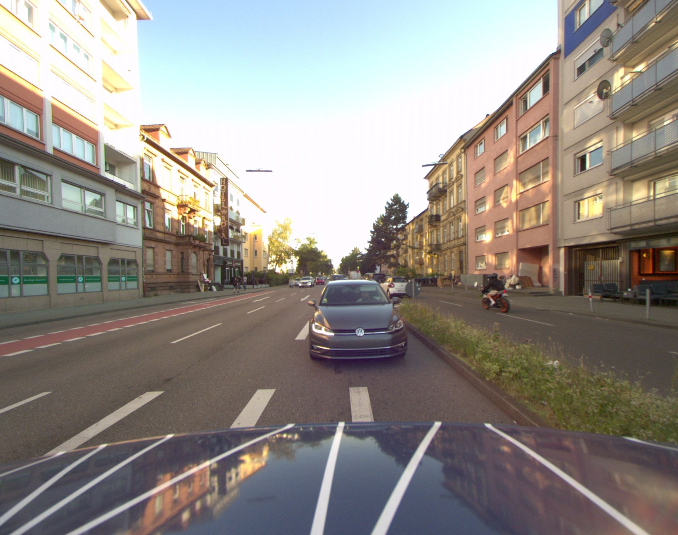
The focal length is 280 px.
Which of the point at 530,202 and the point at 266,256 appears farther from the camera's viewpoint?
the point at 266,256

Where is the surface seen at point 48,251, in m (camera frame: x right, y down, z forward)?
(-15.50, -0.83, 15.41)

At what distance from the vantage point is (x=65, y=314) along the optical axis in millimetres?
13989

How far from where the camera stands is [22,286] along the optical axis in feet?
46.4

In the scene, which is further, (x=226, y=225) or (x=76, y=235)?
(x=226, y=225)

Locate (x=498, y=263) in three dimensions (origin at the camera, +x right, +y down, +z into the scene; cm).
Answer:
(1442, -27, 2571)

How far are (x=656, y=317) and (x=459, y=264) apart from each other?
78.0ft

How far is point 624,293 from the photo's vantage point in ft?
42.1

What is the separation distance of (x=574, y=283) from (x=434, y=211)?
26721mm

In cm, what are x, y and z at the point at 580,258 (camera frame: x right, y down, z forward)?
(1500, -53, 1757)

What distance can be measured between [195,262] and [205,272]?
12.9 ft

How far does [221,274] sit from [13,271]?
924 inches

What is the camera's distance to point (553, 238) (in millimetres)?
18327

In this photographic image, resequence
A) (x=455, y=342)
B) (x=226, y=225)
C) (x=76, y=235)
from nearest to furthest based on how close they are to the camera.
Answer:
(x=455, y=342)
(x=76, y=235)
(x=226, y=225)

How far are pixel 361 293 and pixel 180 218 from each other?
2771cm

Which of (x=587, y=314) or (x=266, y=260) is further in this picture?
(x=266, y=260)

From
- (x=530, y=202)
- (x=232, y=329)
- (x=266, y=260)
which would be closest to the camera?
(x=232, y=329)

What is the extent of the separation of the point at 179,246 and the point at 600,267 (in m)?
32.6

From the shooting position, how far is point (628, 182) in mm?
14167

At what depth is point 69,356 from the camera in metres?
6.63

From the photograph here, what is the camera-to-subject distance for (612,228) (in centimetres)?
1394

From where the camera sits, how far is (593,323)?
978 centimetres

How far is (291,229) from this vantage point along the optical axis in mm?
55265
